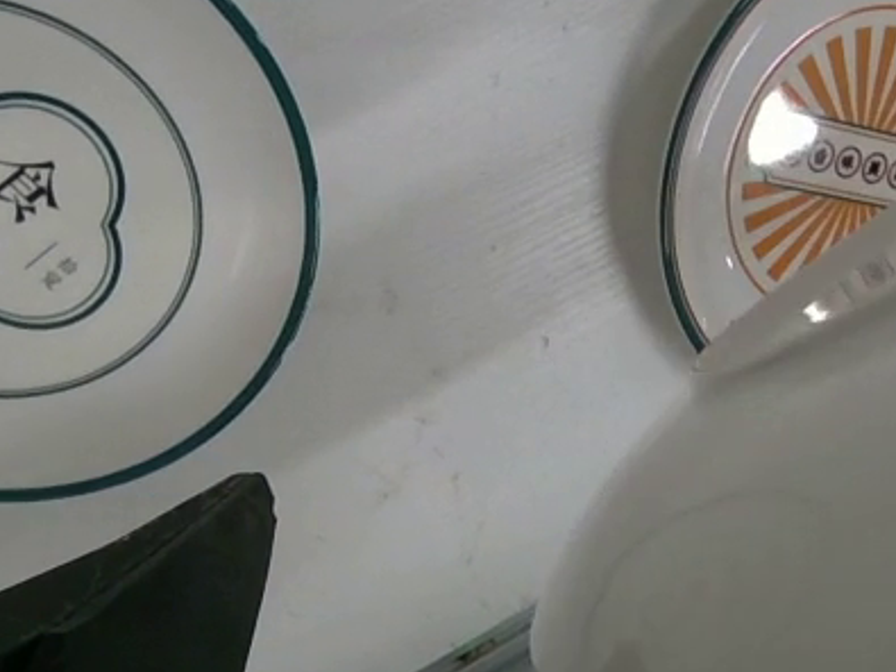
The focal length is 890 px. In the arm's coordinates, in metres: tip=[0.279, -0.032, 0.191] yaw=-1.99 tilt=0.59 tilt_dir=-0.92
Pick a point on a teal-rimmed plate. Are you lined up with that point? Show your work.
Teal-rimmed plate: pixel (48, 180)
Where the gripper would land: (329, 261)
Error right in the picture ~ -0.082 m
Error up in the picture ~ 0.035 m
Picture right, in the arm's axes = (cos(yaw), sin(yaw)) = (cos(-1.99), sin(-1.99)) = (-0.407, -0.913)
Picture up, in the arm's axes = (-sin(yaw), cos(yaw)) = (0.913, -0.407)
Move = error right * picture right + error up * picture up = -0.082 * (-0.407, -0.913) + 0.035 * (0.913, -0.407) = (0.065, 0.061) m
New position = tip + move = (0.279, -0.032) + (0.065, 0.061) = (0.344, 0.029) m
Length of the move = sqrt(0.065**2 + 0.061**2) = 0.089 m
Lined up (within 0.02 m)? 0.089 >= 0.02, so no
